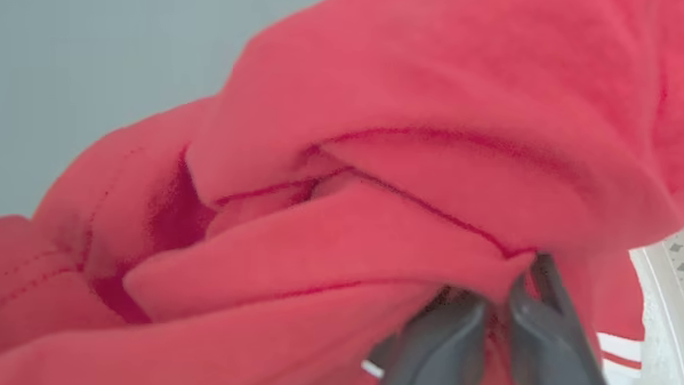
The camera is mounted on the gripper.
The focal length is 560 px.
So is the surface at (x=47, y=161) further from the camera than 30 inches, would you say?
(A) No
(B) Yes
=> A
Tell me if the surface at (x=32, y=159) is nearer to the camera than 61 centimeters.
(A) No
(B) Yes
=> B
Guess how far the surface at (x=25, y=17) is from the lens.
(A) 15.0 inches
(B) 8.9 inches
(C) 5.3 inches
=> A
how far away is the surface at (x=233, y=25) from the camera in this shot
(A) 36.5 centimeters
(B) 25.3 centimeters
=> A
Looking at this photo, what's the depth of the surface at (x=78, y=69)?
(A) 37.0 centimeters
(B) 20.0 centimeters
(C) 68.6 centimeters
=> A
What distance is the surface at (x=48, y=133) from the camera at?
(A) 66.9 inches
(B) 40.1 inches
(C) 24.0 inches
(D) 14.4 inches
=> D
